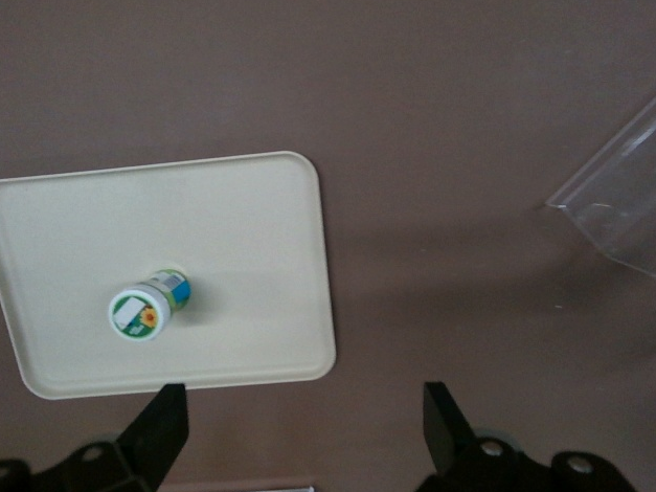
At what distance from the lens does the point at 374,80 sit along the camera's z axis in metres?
0.42

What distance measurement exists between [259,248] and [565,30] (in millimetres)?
397

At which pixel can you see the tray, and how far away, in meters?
(254, 216), 0.455 meters

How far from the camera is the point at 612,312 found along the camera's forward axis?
470 mm

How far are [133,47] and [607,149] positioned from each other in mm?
519

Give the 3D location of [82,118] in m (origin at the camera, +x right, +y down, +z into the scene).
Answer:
(-0.268, -0.139, 0.439)

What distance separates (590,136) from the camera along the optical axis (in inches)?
16.93

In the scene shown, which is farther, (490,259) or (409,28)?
(490,259)

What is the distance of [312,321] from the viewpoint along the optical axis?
47.7cm

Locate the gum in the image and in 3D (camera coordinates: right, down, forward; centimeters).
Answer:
(144, 306), at (-17.7, 5.8, 39.1)

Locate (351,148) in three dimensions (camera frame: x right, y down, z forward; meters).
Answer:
(0.025, -0.106, 0.439)

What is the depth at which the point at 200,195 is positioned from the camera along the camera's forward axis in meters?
0.45

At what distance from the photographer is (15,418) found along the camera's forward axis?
51.4 cm

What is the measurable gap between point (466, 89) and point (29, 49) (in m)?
0.46

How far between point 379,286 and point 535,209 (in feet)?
0.64

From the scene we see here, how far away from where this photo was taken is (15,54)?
0.43 m

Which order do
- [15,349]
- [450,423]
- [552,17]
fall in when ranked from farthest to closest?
[15,349] → [552,17] → [450,423]

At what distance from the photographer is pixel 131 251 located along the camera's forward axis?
0.47 m

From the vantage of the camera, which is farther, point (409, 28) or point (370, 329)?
point (370, 329)
